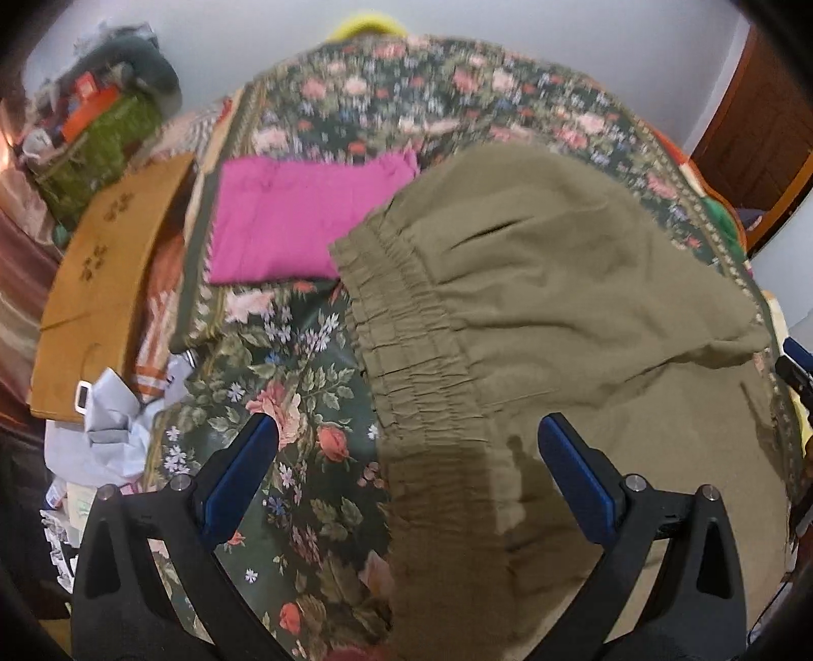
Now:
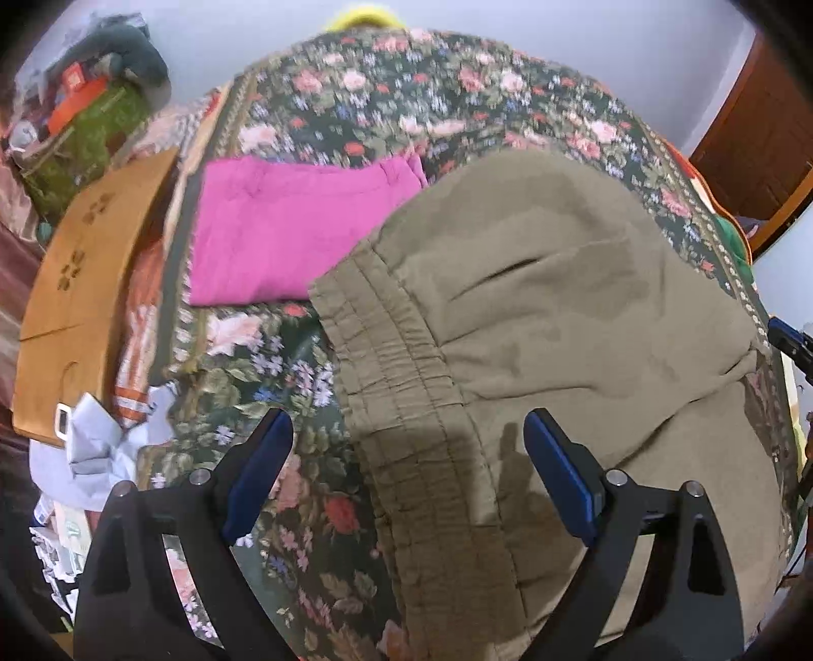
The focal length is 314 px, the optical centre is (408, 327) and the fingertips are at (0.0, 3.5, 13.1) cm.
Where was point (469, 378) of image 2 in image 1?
[460, 309]
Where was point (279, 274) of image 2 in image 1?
[289, 255]
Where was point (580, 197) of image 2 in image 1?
[561, 175]
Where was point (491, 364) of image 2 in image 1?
[481, 300]
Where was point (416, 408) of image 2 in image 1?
[411, 331]
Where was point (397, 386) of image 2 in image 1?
[397, 315]
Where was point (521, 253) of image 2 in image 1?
[505, 217]
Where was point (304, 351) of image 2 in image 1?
[310, 323]
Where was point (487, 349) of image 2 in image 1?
[478, 288]
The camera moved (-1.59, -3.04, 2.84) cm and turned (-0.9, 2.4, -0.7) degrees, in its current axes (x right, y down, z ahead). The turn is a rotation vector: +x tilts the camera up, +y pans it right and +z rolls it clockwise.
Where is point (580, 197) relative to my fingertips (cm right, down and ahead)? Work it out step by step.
In image 1: (561, 175)
Lens distortion: too large to triangulate
Depth by eye ~ 17.2 cm
Right of the camera ~ 11.4 cm
Down from the camera ~ -8.6 cm
Offset = (right, down, depth) - fingertips = (11.4, -8.6, 17.2) - (0.0, 3.5, 13.1) = (11.4, -12.1, 4.1) cm
Is that point where the fingertips would close? no
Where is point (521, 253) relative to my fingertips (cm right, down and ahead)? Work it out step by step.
In image 1: (505, 217)
Lens distortion: small
Corrected for the turn = (505, 217) rotated by (0.9, -2.4, 0.7) degrees = (493, 214)
Disparity in y = 214 - 253 = -39 px
Pixels from centre = 214 - 327 = -113 px
Depth = (focal length * move down - pixels from centre * move ahead) / disparity = (314 * (-3.04) - (-113) * 2.84) / (-39) = (-954.56 - (-320.92)) / (-39) = -633.64 / (-39) = 16.2 cm
Right of the camera ~ 6.3 cm
Down from the camera ~ -4.1 cm
Offset = (right, down, depth) - fingertips = (6.3, -4.1, 16.2) - (0.0, 3.5, 13.1) = (6.3, -7.6, 3.1) cm
Is that point where the fingertips would close? no
